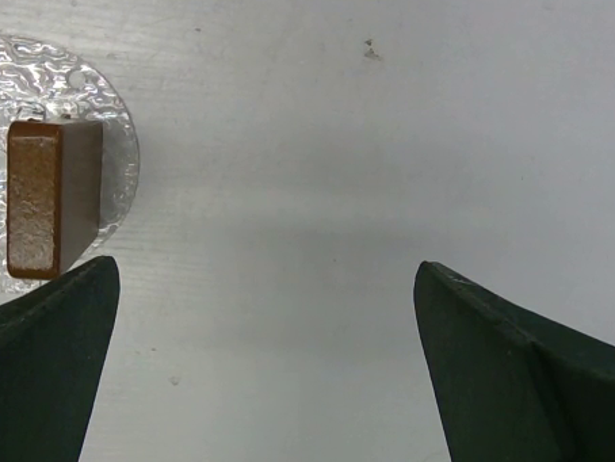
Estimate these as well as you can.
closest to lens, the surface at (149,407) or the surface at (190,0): The surface at (190,0)
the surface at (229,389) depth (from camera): 31 cm
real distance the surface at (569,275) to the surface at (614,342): 6 cm
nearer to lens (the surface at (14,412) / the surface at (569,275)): The surface at (14,412)
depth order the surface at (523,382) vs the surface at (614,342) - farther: The surface at (614,342)
